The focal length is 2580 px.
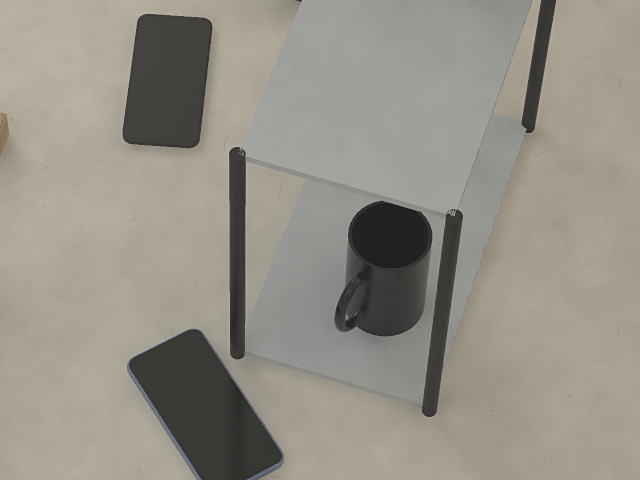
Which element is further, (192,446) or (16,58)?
(16,58)

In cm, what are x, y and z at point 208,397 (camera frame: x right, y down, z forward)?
(-9.9, 14.0, 229.9)

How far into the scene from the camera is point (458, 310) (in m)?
2.355

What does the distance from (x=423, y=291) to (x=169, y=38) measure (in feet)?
1.299

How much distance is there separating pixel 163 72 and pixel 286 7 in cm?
14.7

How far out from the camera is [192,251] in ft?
7.842

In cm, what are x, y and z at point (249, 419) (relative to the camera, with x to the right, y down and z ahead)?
(-6.3, 15.9, 228.8)

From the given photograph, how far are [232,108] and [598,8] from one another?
0.382 meters

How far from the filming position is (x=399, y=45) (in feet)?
6.979

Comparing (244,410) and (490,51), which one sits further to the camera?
(244,410)

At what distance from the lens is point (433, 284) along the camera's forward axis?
2369mm

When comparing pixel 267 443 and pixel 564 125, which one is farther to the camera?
pixel 564 125

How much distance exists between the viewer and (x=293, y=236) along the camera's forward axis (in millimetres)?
2393

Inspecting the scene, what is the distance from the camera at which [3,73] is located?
2494 millimetres

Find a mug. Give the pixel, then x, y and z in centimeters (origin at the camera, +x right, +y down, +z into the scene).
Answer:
(380, 288), at (5.3, 4.3, 227.0)

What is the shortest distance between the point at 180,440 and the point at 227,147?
0.322m

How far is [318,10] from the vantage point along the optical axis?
84.42 inches

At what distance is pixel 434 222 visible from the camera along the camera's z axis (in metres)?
2.406
